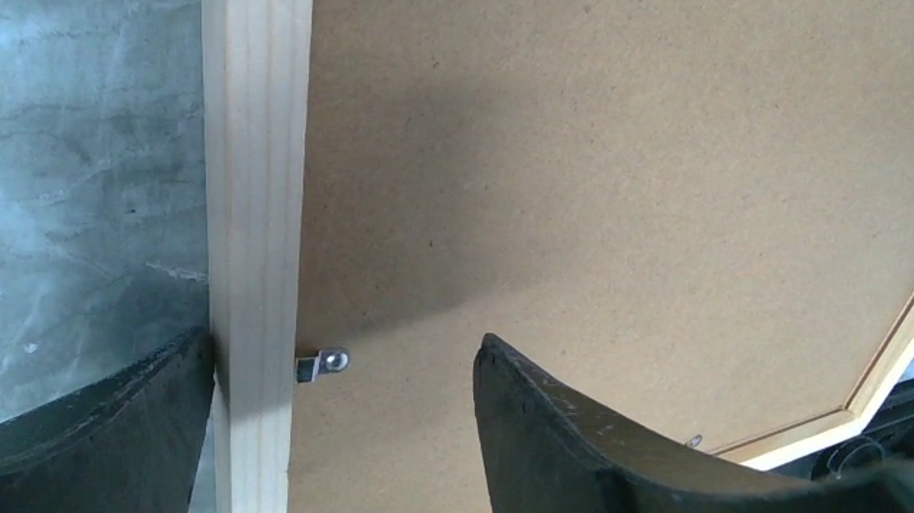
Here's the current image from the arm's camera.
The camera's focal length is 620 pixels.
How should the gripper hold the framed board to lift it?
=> Grip the wooden edge firmly and lift slowly.
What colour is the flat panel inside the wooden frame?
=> Light brown
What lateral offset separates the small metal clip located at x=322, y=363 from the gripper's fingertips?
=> Left by 0.006 metres.
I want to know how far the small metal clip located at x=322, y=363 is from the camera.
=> About 0.163 metres.
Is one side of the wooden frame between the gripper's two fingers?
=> Yes, a side of the wooden frame is between the two fingers.
